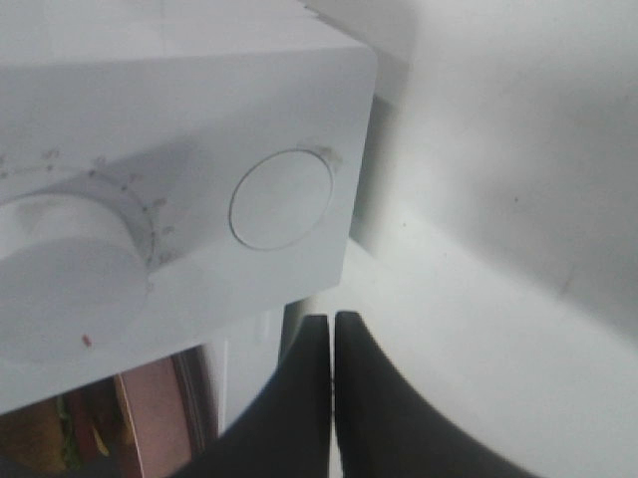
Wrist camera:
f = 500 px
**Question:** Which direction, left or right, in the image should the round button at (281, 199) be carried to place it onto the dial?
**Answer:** Left.

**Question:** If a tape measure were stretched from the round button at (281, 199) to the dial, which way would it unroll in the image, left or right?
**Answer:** Left.

